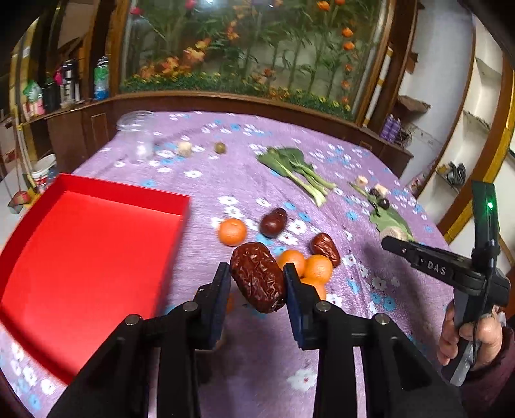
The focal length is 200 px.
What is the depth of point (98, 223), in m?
0.192
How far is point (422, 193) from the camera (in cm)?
104.8
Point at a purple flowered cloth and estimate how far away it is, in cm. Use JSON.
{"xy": [261, 376], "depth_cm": 12.7}
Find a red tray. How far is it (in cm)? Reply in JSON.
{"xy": [88, 230], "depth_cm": 18.0}
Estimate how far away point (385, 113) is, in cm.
118.9
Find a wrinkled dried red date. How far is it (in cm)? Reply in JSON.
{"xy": [272, 224], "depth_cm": 23.5}
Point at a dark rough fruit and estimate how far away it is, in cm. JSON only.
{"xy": [256, 272], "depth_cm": 10.4}
